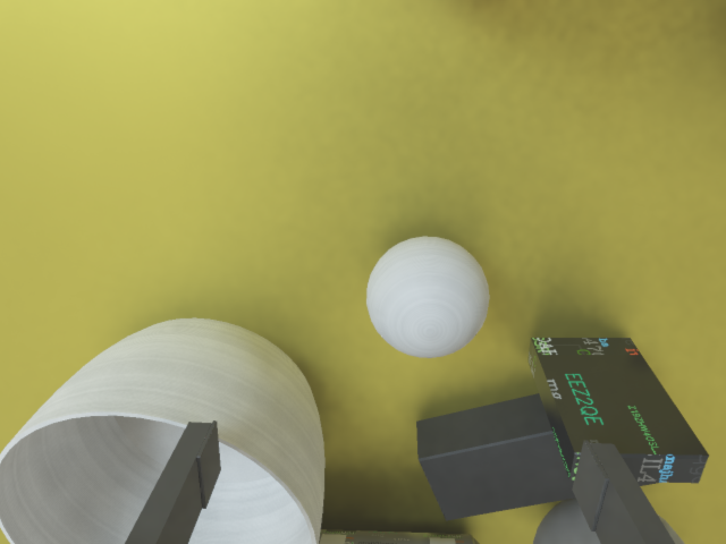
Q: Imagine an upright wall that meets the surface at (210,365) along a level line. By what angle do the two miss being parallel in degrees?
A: 5°
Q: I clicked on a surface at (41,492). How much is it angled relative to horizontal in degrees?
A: 88°
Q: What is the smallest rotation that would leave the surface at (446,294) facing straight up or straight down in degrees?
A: 36°
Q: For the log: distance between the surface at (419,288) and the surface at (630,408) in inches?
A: 3.3 inches
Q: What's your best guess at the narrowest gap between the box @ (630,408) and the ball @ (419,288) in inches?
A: 1.3 inches
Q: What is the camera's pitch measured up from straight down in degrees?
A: 28°
